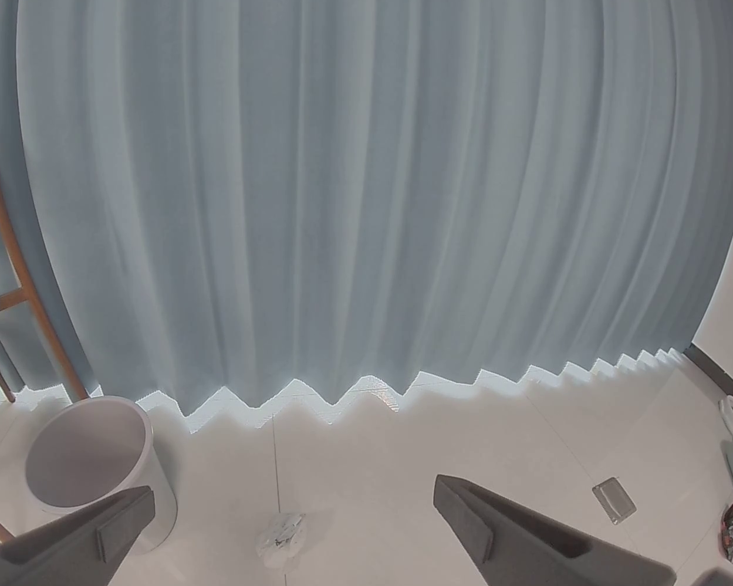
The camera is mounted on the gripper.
[request] I need to know: is point (147, 129) nearer the camera than point (31, 414) is? Return JSON.
[reply] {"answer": true}
[request] does point (367, 149) sit further than 30 cm away from the lens
Return JSON.
[reply] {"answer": true}
[request] At what distance from the camera does point (320, 325) appear in cm? Round it. Return JSON.
[reply] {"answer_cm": 67}
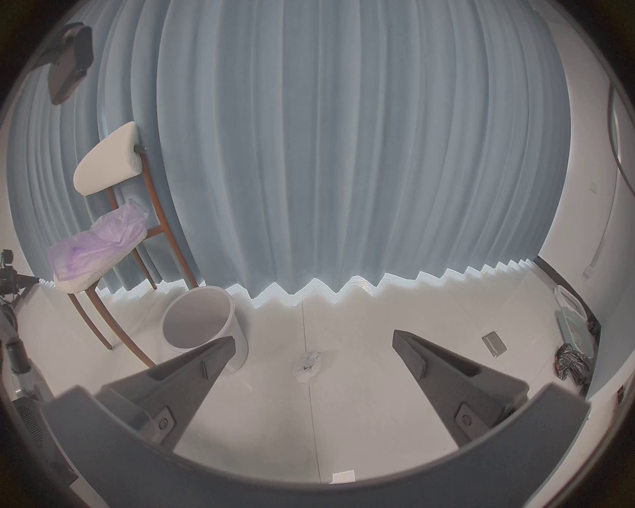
[request] I need to know: is point (460, 225) nearer the camera than point (345, 120) is? Return JSON.
[reply] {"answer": false}
[request] does point (174, 149) sit further than 30 cm away from the lens
Return JSON.
[reply] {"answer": true}
[request] At what distance from the camera does point (285, 405) appear in cm? Round it. Return JSON.
[reply] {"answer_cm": 40}
